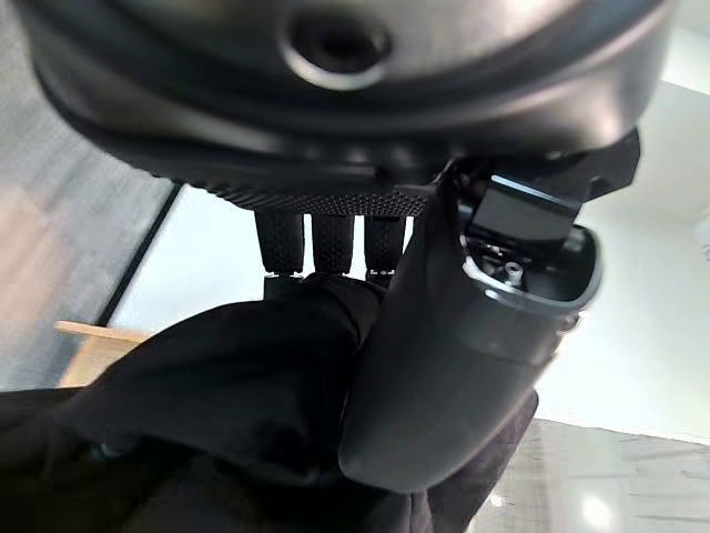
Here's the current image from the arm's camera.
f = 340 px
Tell me which of point (288,205) and point (42,456) sits nearer to the lens. Tell me briefly. Point (288,205) is nearer.
Need depth of point (470,348) from the camera. Tell me briefly. Maybe 0.059 metres.
Please compute the straight-line distance between point (291,191) and point (288,205). Tell me briefly. Close to 0.014 metres.
I want to know how far point (42,456) is from point (316,192). Tell me briefly. 0.146 metres
